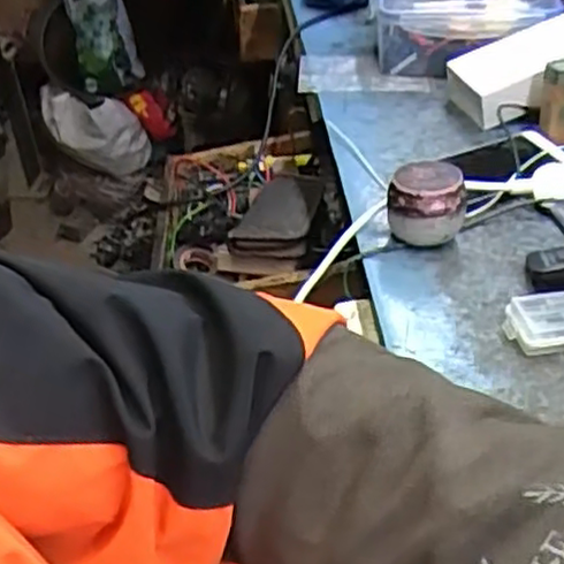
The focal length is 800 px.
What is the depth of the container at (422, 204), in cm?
67.1
